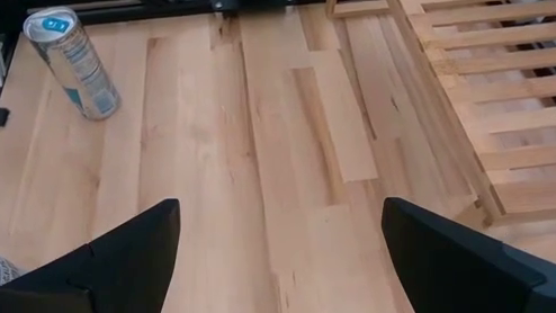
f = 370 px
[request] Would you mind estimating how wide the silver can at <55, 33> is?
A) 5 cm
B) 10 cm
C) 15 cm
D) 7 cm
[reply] A) 5 cm
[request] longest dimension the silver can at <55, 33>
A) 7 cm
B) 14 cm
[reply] B) 14 cm
